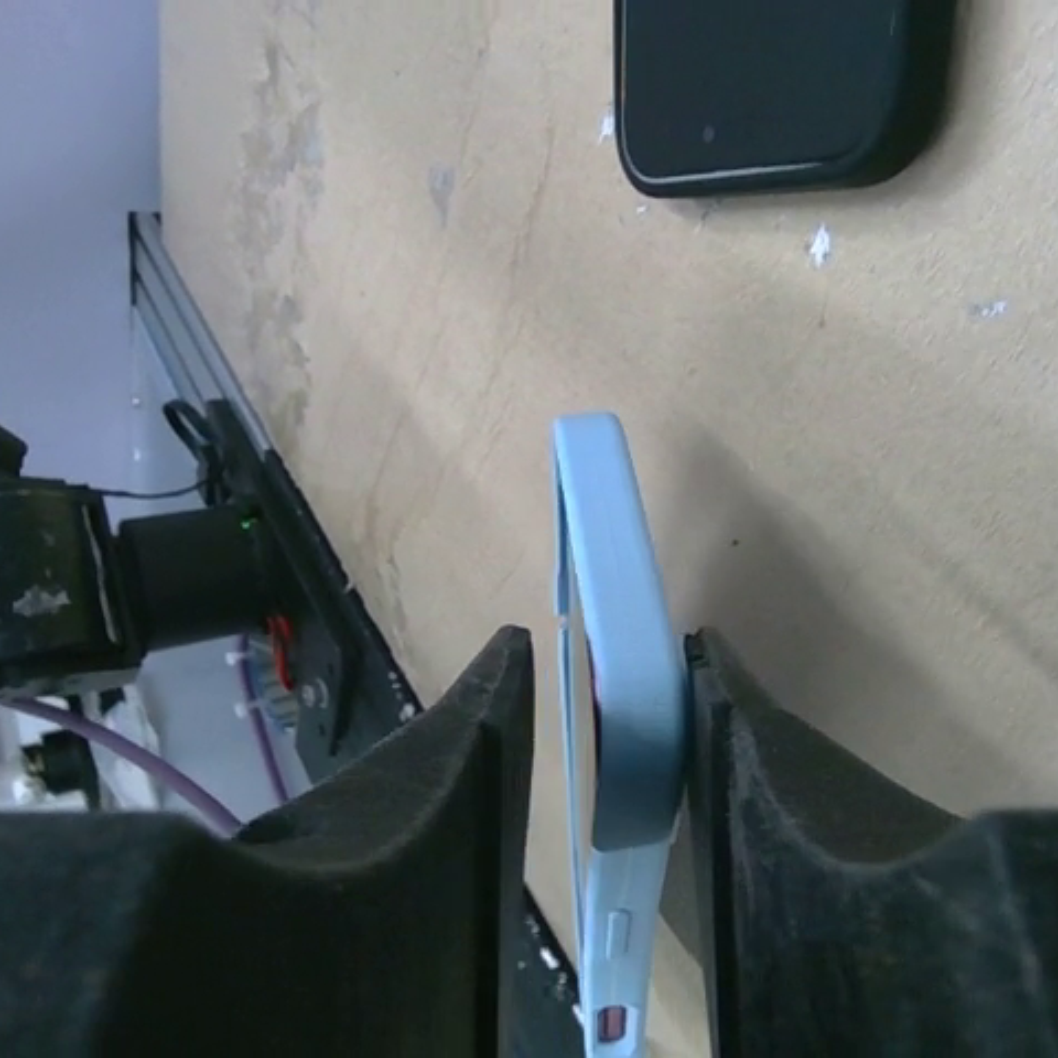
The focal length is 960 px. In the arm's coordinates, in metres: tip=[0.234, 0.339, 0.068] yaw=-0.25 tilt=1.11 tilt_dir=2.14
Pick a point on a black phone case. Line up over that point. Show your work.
Black phone case: pixel (895, 100)
Going straight down, the gripper lands at: (854, 586)
Gap right in the image ≈ 0.015 m
Gap up in the image ≈ 0.081 m
Image right, in the arm's axes = (cos(yaw), sin(yaw)) = (cos(-0.25), sin(-0.25)) = (0.969, -0.247)
Image up, in the arm's axes = (-sin(yaw), cos(yaw)) = (0.247, 0.969)
Move = gap right × image right + gap up × image up = 0.015 × (0.969, -0.247) + 0.081 × (0.247, 0.969) = (0.035, 0.075) m
New position = tip + move = (0.234, 0.339) + (0.035, 0.075) = (0.269, 0.414) m
Distance to move = √(0.035² + 0.075²) = 0.083 m
Lined up before the move (within 0.02 m)? 0.083 ≥ 0.02, so no
